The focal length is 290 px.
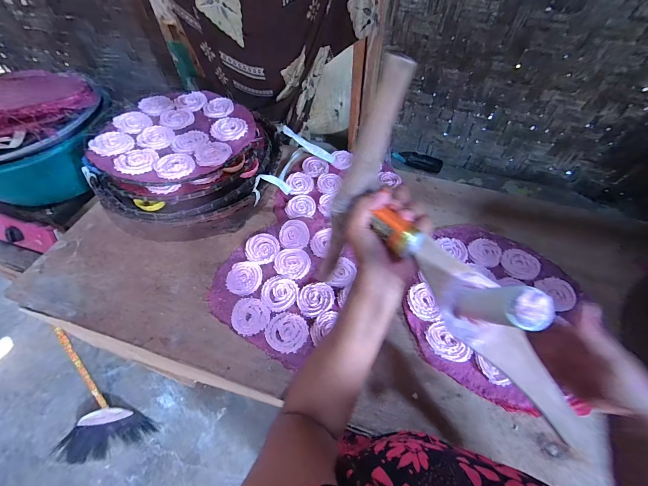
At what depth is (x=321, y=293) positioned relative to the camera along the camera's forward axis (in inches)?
23.83

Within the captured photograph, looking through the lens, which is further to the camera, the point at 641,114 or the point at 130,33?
the point at 130,33

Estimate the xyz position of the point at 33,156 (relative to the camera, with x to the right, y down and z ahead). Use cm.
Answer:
(-68.7, -20.4, 68.6)

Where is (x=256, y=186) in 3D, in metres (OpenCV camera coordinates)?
(-0.151, -0.126, 0.647)

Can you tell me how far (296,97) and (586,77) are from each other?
2.215 feet

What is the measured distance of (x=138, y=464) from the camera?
47.05 inches

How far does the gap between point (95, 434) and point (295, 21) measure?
5.617 ft

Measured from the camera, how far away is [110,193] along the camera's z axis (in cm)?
61.7

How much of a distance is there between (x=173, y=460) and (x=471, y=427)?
1.279m

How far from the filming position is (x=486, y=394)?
496mm

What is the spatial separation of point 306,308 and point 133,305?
34.9 centimetres

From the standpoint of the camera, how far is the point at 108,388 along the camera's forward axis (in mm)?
1348

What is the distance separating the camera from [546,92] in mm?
710

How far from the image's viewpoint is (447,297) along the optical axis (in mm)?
307

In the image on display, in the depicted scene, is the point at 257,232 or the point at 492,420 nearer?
the point at 492,420

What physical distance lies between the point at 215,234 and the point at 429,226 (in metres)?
0.524

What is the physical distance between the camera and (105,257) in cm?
65.7

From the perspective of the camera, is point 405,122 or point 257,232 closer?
point 257,232

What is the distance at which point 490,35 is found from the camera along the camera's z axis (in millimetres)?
666

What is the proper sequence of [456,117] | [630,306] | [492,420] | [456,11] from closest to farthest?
[492,420], [630,306], [456,11], [456,117]

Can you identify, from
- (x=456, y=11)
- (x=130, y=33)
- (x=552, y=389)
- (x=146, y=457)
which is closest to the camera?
(x=552, y=389)

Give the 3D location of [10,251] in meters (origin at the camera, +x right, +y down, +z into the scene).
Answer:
(-1.003, 0.027, 0.930)

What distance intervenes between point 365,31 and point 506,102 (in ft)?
1.345
